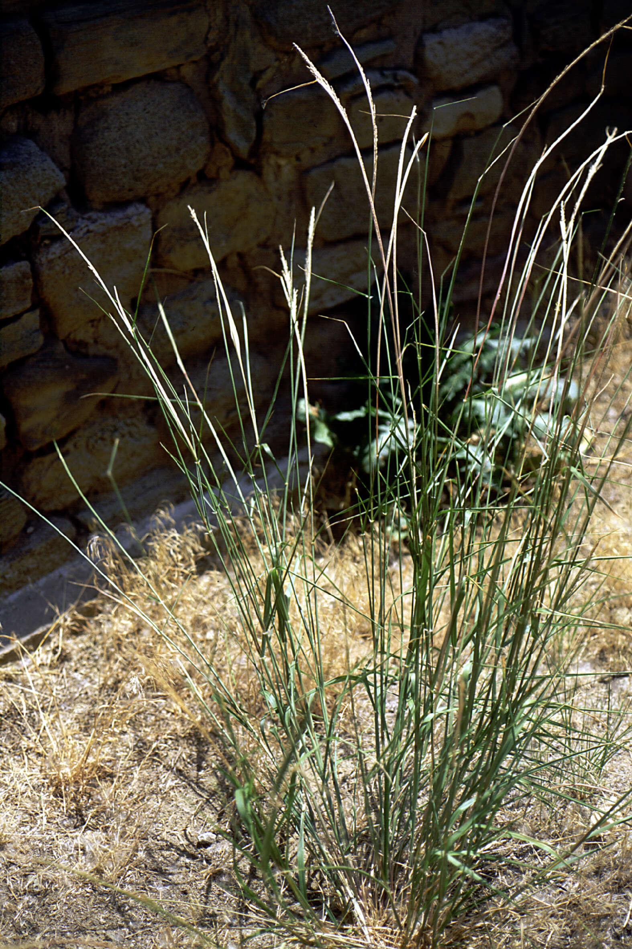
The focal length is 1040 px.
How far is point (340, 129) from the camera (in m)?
1.774
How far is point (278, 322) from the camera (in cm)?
183.0
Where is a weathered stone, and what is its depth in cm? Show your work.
Pixel: (92, 462)
Opposite edges: (20, 493), (157, 432)
Size in the image = sqrt((157 - 20)**2 + (493 - 432)**2) = 150 px
Physical size ~ 24.0 cm
Depth = focal length * physical size / size in the image = 1040 * 24.0 / 150 = 166.4 cm
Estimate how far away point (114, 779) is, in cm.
130.7
